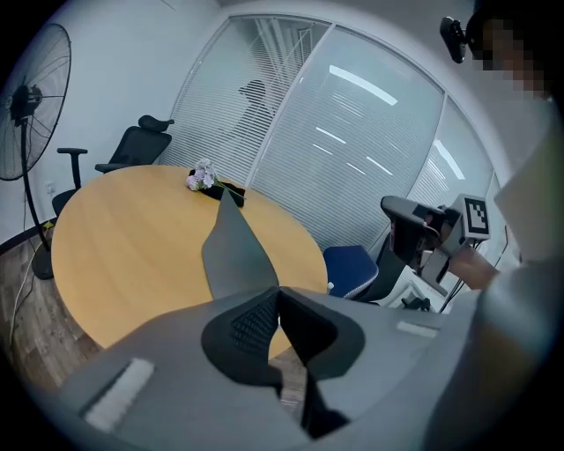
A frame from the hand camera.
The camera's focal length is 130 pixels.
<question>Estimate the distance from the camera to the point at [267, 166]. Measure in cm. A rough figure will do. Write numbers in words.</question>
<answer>Ninety-two centimetres</answer>
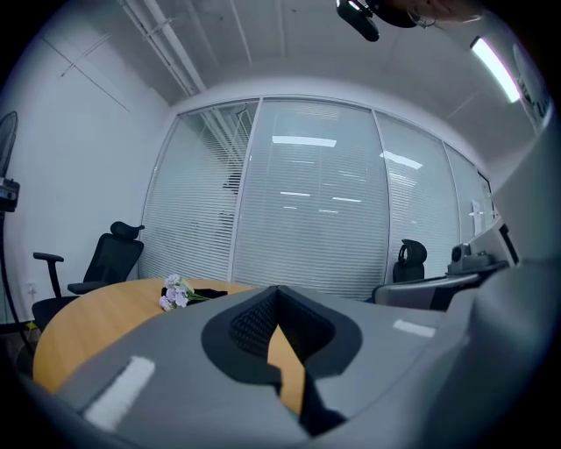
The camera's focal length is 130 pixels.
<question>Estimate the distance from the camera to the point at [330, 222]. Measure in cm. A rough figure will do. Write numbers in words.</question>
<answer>Eighty-six centimetres</answer>
